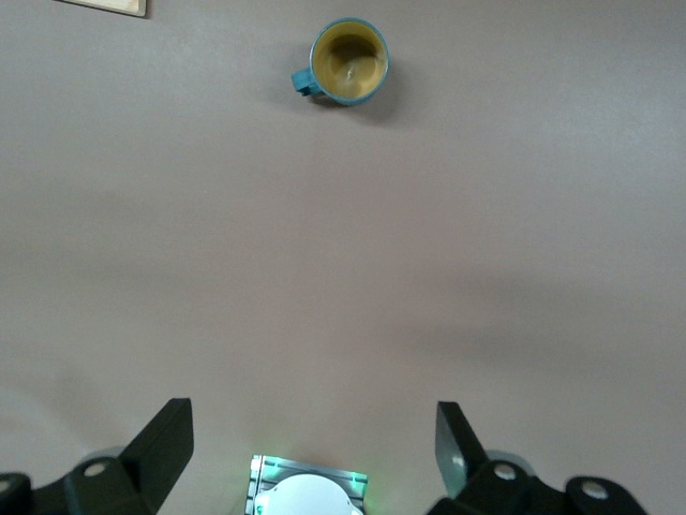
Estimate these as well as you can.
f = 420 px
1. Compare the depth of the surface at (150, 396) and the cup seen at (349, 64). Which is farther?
That would be the surface at (150, 396).
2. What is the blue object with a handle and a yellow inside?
A cup
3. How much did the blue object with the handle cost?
I can't tell its price from the photo.
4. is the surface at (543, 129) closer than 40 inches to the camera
yes
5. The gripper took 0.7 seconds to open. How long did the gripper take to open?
0.7 seconds
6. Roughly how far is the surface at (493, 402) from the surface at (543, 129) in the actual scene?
It comes to 16.0 inches.
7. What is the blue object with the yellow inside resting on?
A plain, pale greyish surface
